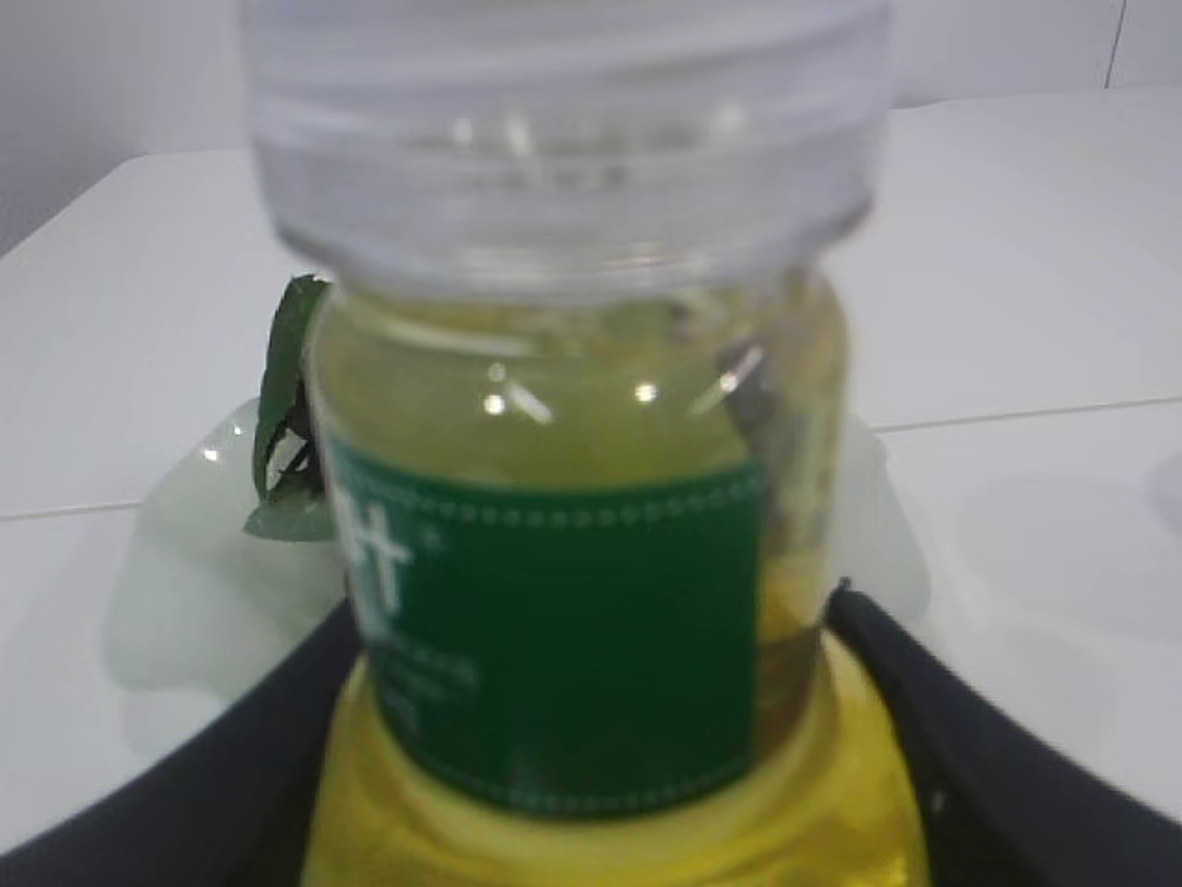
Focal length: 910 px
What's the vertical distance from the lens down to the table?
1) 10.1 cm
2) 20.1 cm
2

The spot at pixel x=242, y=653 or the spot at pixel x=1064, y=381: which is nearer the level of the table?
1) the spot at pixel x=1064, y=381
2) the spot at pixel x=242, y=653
1

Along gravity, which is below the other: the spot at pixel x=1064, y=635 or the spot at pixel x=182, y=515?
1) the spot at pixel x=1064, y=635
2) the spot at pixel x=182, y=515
1

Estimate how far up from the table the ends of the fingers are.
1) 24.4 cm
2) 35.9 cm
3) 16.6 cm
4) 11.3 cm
4

